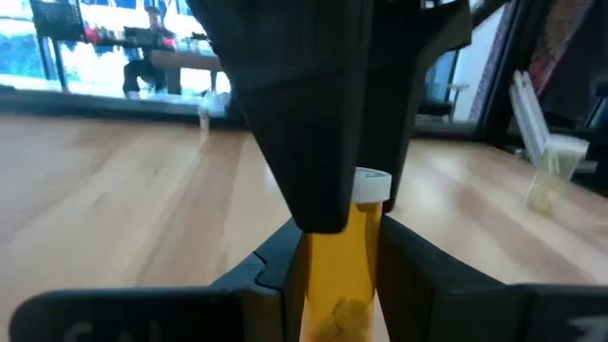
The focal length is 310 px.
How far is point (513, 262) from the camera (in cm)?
19.0
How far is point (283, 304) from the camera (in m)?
0.060
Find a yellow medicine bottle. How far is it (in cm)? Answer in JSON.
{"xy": [340, 289], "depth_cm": 8.7}
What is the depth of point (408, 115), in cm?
10.3
